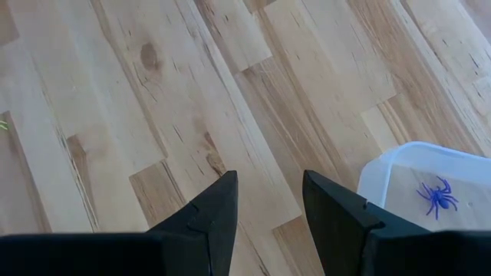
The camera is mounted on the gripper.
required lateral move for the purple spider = right
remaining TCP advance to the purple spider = 84 mm
